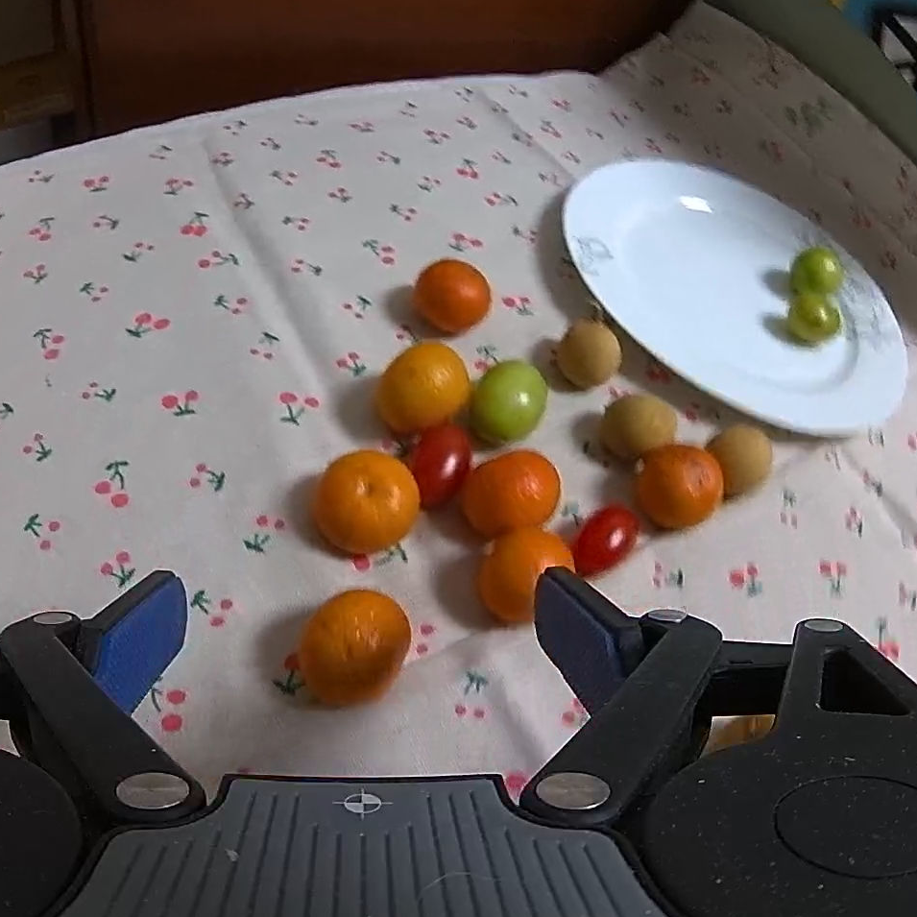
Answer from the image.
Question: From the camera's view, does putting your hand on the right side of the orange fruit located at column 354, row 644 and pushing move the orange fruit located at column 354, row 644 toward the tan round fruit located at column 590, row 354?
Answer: no

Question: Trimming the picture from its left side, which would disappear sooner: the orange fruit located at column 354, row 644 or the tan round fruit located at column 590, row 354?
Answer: the orange fruit

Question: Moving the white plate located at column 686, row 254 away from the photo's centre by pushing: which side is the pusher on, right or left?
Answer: left

